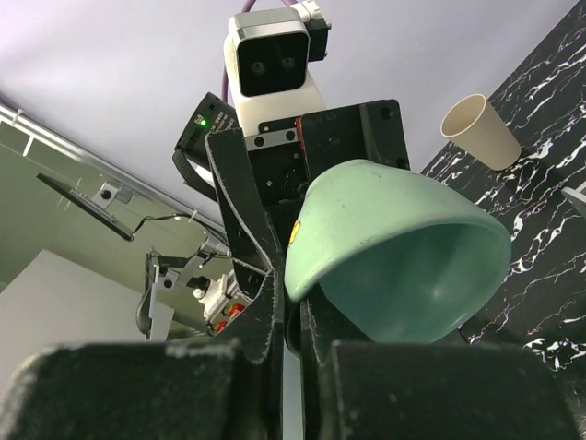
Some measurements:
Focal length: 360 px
how far is the spot at (501, 65) from the spot at (289, 220) in real life
Answer in mm. Roughly is fine. Reply in plain English.

Just about 835 mm.

How much distance separates the camera from the spot at (151, 137)? Answer in mm. Roughly is fine. Reply in plain English.

That's 835 mm.

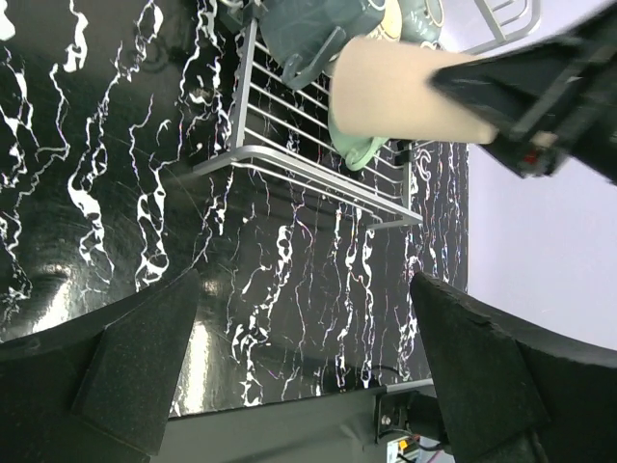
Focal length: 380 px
how far is the spot at (231, 426) from the spot at (123, 331) in real life
Answer in mm. Roughly is fine. Reply in plain English.

Just about 339 mm.

How much distance separates the camera from the spot at (123, 331)? Answer in mm. Roughly is fine. Reply in plain English.

That's 91 mm.

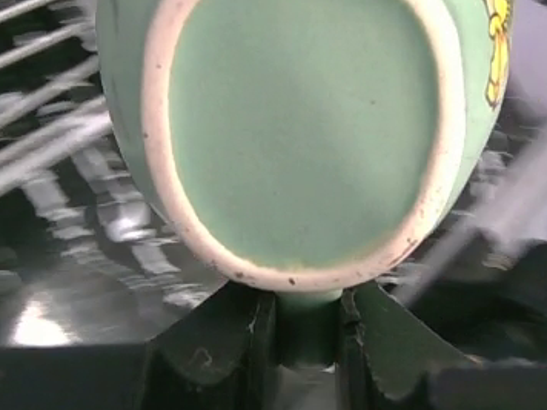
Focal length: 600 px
how far is the spot at (254, 63) from the spot at (132, 6) in real life
Answer in mm. Roughly is fine. Reply in plain English.

Just about 18 mm.

How much distance separates the camera from the spot at (71, 304)? Answer in mm. Roughly is fine. Reply in plain English.

That's 393 mm.

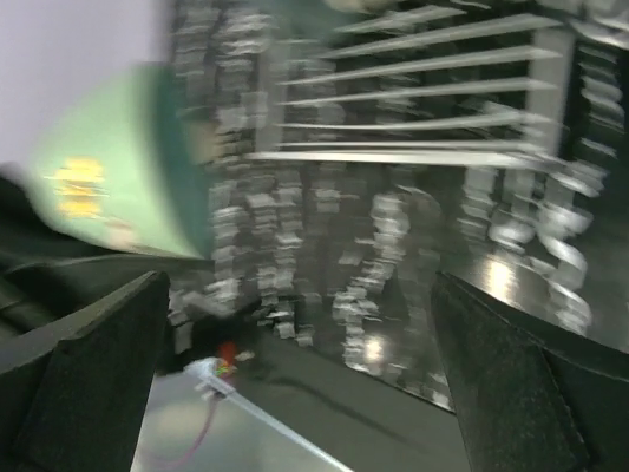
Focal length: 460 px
how far is the spot at (269, 367) from the spot at (170, 203) in real life
Answer in mm. Roughly is fine. Reply in plain English.

Just about 494 mm.

How much distance separates the camera from the spot at (449, 303)? Answer in mm. Roughly is fine. Reply in plain English.

That's 131 mm.

